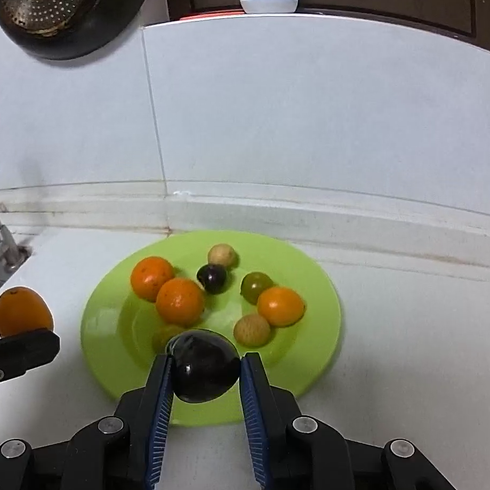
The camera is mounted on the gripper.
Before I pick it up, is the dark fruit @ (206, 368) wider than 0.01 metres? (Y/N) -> Y.
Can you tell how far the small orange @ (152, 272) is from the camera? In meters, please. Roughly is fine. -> ~0.28 metres.
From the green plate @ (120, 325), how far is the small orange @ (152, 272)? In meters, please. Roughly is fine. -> ~0.05 metres.
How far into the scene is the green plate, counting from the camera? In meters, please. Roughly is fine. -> ~0.27 metres.
